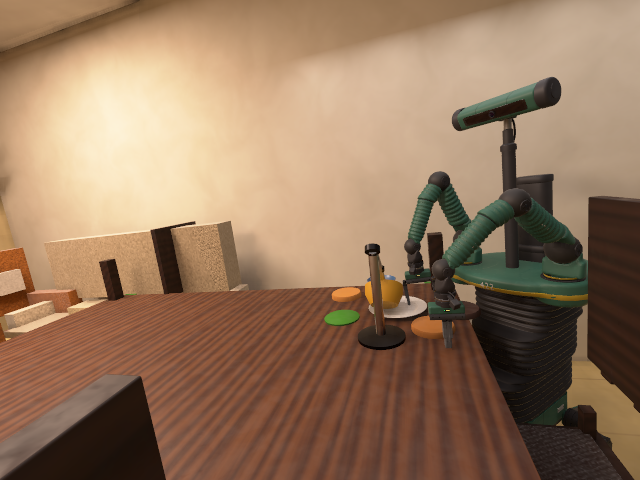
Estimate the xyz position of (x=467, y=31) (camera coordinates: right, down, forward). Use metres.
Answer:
(0.911, -1.288, 1.920)

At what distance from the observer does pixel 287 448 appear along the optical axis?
0.728 metres

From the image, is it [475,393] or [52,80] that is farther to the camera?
[52,80]

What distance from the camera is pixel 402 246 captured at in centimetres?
226.8

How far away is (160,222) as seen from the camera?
278.9 centimetres

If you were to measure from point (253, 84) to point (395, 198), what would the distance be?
1.359 m

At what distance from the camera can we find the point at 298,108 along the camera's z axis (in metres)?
2.278

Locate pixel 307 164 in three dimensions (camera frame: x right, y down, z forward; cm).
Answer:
(-9.4, -56.8, 233.9)

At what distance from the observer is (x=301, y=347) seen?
3.917 ft

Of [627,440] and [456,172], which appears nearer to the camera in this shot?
[627,440]

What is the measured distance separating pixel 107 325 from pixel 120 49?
2.267m

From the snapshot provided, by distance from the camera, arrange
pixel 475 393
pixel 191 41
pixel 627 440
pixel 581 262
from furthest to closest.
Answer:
pixel 191 41 → pixel 627 440 → pixel 581 262 → pixel 475 393

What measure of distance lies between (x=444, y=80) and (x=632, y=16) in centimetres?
98.3

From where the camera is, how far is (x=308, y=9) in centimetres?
213.5

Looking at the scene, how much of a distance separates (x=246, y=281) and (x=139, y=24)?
7.343ft

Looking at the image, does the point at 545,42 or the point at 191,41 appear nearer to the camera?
the point at 545,42

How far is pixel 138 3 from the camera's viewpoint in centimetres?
245.3

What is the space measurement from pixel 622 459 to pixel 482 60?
2.193 metres

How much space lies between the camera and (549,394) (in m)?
1.315

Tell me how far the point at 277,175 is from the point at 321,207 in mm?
428

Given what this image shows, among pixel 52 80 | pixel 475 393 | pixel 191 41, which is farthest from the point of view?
pixel 52 80

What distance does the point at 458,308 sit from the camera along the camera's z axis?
95.8cm

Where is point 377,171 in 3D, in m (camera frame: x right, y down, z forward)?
(0.410, -0.488, 2.216)
